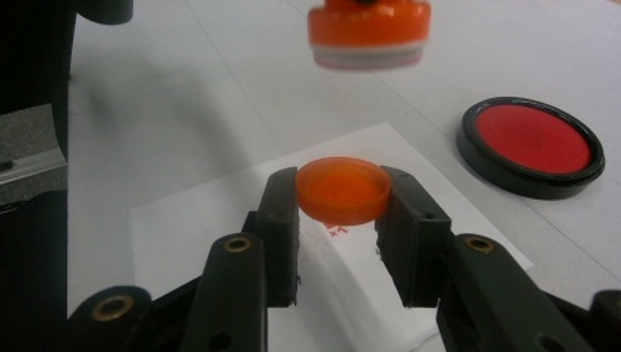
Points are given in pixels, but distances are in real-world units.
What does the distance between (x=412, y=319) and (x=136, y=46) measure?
0.893 ft

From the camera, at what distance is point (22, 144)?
3.699 ft

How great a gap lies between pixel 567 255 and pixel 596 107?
0.428 ft

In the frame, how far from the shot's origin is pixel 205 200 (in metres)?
0.15

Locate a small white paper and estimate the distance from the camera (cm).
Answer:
(213, 220), 14.7 cm

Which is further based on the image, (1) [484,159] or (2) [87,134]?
(2) [87,134]

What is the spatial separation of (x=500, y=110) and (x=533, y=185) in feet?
0.18

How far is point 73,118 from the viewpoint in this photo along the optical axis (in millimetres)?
195

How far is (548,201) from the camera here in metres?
0.15

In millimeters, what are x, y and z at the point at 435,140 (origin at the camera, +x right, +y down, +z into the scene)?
(73, -20, 184)

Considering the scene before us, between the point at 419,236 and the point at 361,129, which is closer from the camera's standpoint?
the point at 419,236

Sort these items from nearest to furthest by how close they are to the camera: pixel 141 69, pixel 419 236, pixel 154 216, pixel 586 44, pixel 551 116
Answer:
1. pixel 419 236
2. pixel 154 216
3. pixel 551 116
4. pixel 141 69
5. pixel 586 44

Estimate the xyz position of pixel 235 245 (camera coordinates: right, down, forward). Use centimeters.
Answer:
(-1.6, 1.5, 6.6)

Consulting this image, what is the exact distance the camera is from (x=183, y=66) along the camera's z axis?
0.23m

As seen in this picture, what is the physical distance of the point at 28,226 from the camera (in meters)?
0.22

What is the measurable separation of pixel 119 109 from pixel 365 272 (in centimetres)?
18.0

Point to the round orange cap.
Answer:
[344, 189]

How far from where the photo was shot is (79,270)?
13.0cm

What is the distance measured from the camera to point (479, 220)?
0.15 meters
